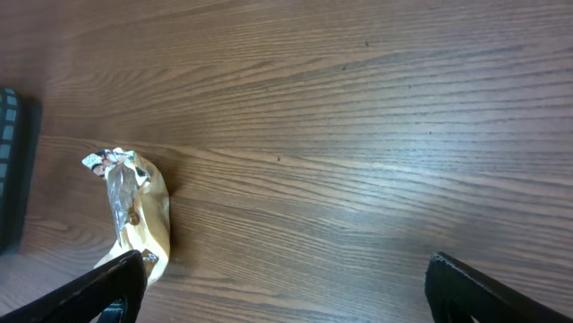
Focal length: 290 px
Estimate how much forward motion is left before the fingertips draw even with the tan packet near (138, 194). [metres] Leave out the unit. 0.244
If you want to line up with the tan packet near (138, 194), is it a left or a right move? left
